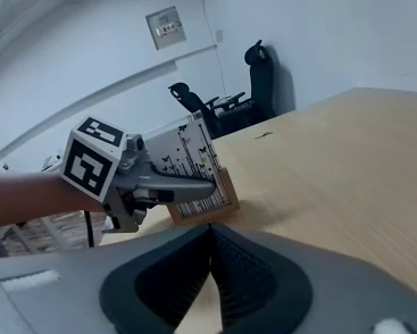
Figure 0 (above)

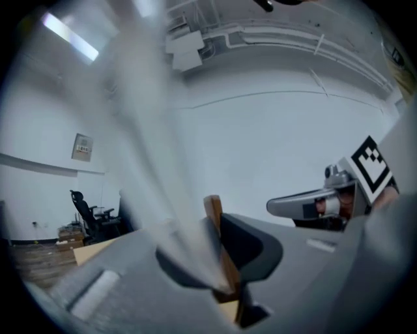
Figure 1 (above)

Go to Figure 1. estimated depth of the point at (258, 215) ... 78.5 centimeters.
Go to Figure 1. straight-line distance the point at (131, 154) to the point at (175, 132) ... 94.0 centimeters.
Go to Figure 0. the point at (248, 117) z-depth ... 108.8 centimeters.
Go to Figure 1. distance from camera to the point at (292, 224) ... 67.5 centimeters.
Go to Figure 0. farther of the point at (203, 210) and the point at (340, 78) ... The point at (340, 78).
